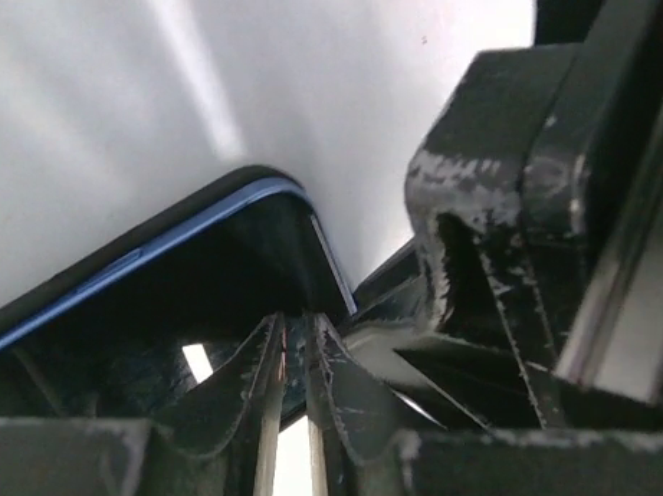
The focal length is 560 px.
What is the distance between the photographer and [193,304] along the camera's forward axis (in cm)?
13.8

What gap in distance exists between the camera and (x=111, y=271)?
4.96 inches

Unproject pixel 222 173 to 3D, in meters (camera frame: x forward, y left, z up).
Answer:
(0.144, 0.028, 0.019)

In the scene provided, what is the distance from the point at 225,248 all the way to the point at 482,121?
0.09 m

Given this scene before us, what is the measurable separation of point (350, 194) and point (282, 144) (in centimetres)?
2.6

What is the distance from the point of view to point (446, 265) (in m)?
0.06

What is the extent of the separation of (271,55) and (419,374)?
0.278 ft

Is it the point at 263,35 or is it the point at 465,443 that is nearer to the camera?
the point at 465,443

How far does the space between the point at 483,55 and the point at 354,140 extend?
0.322 ft

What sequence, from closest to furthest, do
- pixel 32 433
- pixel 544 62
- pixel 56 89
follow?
pixel 32 433, pixel 544 62, pixel 56 89

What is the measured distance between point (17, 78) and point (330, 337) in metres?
0.09

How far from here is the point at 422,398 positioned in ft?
0.46

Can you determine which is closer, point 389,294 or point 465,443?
point 465,443

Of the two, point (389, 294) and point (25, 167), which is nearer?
point (25, 167)

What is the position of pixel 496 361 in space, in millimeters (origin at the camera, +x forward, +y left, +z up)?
(105, -30, -20)

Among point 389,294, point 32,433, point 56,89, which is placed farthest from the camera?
point 389,294

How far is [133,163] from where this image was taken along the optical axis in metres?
0.13

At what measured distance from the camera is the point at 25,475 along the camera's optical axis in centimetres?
3.3

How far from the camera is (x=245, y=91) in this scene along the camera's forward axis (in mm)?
140

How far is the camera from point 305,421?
180mm

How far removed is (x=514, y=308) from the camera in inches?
2.34

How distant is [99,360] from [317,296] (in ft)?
0.19

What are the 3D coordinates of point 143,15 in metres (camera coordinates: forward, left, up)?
(0.124, 0.043, 0.053)
